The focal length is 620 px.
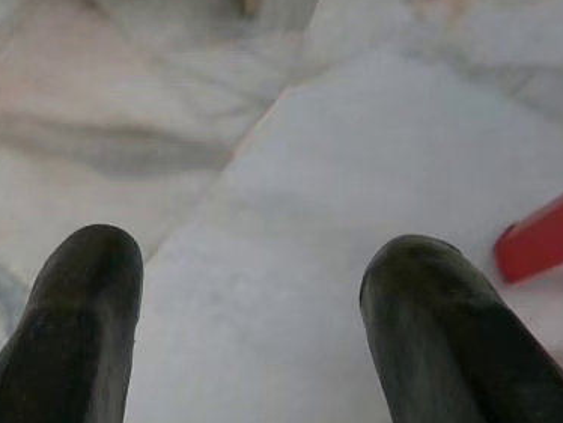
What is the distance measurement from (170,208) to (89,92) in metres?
0.169

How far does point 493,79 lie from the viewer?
691mm

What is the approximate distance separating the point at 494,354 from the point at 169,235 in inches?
20.53

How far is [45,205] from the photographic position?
22.86 inches

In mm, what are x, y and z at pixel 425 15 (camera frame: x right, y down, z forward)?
(161, -223, 727)

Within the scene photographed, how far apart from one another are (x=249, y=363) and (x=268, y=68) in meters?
0.321

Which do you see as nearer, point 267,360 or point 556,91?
point 267,360

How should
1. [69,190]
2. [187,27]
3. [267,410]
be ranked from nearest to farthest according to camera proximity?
[267,410] < [69,190] < [187,27]

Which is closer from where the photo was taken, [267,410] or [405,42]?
[267,410]

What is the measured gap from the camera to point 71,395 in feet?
0.189

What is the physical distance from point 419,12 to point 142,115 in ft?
1.117

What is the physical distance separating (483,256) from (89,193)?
0.382 metres

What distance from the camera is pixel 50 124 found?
2.043 ft

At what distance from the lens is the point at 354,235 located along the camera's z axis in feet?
1.934

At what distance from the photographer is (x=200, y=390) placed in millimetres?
509

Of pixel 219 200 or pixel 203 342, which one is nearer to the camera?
pixel 203 342

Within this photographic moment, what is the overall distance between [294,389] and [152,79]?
35.9 cm

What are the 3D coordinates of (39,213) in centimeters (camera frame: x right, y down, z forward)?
(-23.8, 0.1, 57.7)

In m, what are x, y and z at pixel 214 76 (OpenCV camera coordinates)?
(-0.074, -0.146, 0.660)

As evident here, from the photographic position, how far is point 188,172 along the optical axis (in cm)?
60.7

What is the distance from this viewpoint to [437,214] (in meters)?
0.605

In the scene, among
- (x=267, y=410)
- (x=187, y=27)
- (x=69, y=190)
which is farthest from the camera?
(x=187, y=27)

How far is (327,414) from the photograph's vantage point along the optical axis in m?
0.508
